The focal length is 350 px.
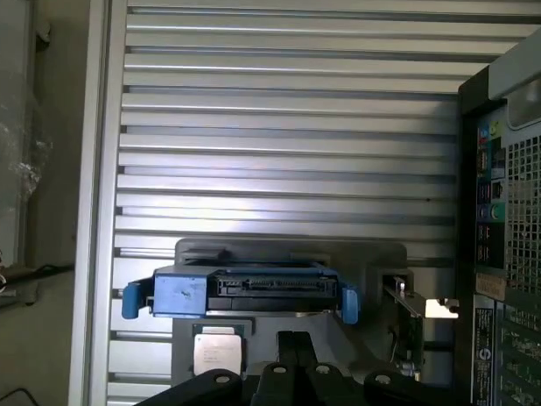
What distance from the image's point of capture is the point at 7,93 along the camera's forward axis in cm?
106.4

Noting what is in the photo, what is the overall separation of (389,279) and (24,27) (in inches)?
55.49

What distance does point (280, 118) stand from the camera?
0.332 metres

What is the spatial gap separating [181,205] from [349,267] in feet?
0.552

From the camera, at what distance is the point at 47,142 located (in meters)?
1.104

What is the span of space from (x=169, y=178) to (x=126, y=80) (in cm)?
10.8

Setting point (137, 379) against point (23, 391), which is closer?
point (137, 379)

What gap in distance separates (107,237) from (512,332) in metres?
0.360

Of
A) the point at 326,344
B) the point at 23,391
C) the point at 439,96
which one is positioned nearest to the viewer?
the point at 326,344

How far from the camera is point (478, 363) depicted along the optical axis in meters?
0.299

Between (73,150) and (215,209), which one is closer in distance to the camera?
(215,209)

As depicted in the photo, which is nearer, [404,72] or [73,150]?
[404,72]

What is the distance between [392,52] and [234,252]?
245 millimetres

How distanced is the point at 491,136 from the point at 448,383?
226 mm

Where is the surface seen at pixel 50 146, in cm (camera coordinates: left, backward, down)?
(71.7, -110.7, -18.2)

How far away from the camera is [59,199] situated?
1.186 m

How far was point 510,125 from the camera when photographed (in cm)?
26.5

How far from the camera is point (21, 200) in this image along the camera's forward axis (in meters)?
1.065

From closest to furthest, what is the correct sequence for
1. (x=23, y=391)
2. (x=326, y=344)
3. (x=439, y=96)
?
(x=326, y=344) < (x=439, y=96) < (x=23, y=391)

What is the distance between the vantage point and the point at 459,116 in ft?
1.050

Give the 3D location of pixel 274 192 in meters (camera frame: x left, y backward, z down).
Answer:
(-0.004, -0.328, -0.010)

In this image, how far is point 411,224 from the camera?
1.063ft

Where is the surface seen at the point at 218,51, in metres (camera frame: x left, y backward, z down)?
(0.051, -0.339, -0.149)
